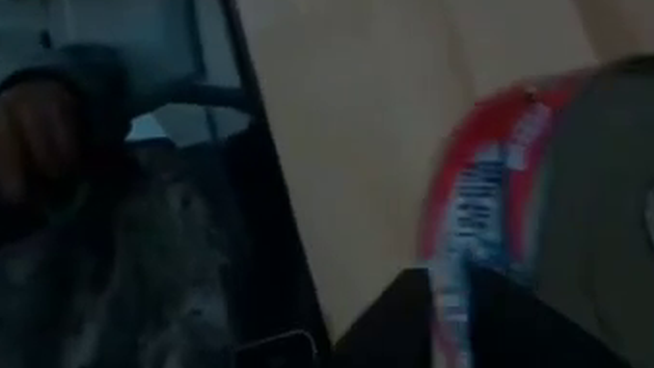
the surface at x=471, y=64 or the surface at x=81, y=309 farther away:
The surface at x=81, y=309
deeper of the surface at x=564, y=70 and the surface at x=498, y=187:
The surface at x=564, y=70
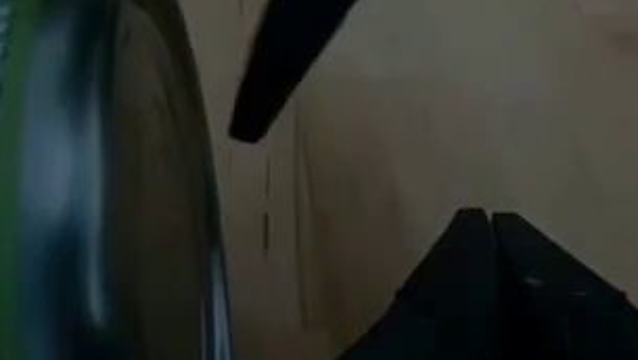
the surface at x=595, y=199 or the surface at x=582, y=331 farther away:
The surface at x=595, y=199
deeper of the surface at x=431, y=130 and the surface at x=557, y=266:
The surface at x=431, y=130
